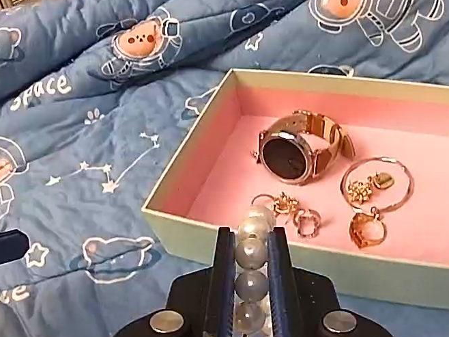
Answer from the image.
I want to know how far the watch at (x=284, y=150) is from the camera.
The watch at (x=284, y=150) sits about 0.29 m away.

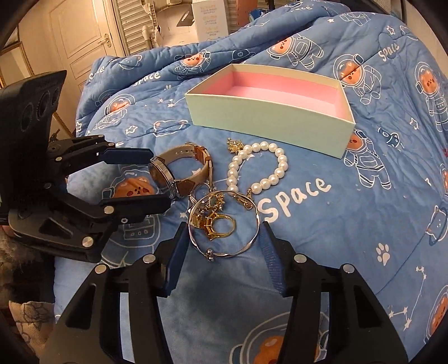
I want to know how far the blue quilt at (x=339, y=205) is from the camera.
The blue quilt at (x=339, y=205) sits about 0.13 m away.

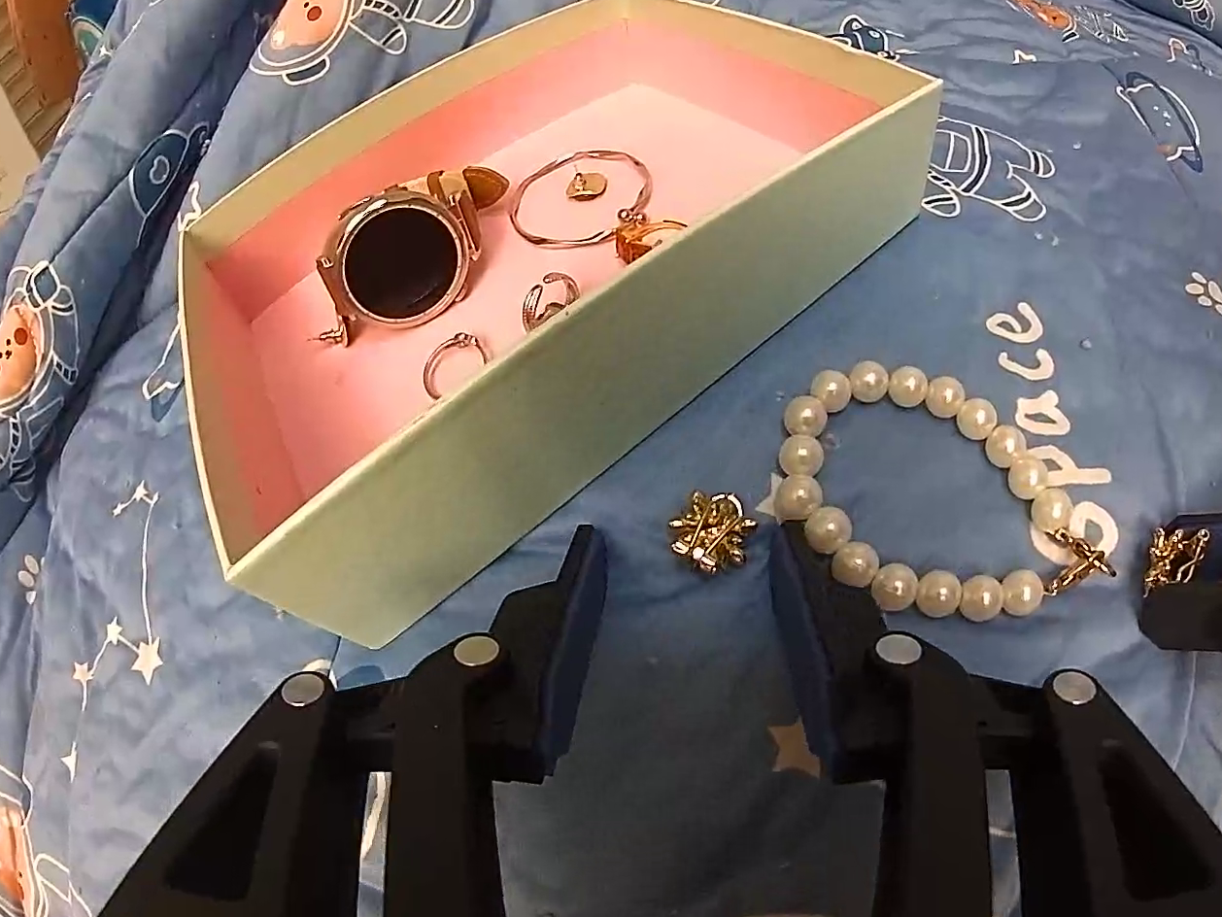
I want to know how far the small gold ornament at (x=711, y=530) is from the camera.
The small gold ornament at (x=711, y=530) sits about 0.12 m away.

